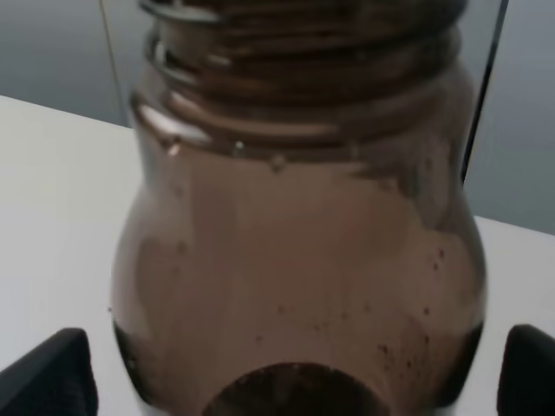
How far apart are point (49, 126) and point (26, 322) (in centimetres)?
19.4

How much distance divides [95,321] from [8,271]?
2.64 inches

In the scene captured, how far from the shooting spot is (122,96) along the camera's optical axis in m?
0.595

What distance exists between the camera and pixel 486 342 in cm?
26.7

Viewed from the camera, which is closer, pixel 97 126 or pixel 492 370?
pixel 492 370

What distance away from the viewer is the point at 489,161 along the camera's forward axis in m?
0.471

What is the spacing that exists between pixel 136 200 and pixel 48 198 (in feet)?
0.193

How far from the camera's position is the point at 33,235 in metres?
0.318

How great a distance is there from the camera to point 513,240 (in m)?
0.320

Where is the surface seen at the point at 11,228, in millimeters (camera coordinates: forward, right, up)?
(324, -162, -12)

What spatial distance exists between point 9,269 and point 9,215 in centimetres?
5.0

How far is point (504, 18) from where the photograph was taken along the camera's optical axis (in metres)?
0.394

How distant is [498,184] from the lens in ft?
1.577

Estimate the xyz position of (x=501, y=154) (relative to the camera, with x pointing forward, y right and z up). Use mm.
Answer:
(461, 192, 47)

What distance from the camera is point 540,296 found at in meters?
0.290

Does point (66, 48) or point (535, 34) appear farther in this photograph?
point (66, 48)

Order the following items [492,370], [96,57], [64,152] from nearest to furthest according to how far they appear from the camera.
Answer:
[492,370]
[64,152]
[96,57]

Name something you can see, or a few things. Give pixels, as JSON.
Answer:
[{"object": "bottle", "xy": [295, 252]}]
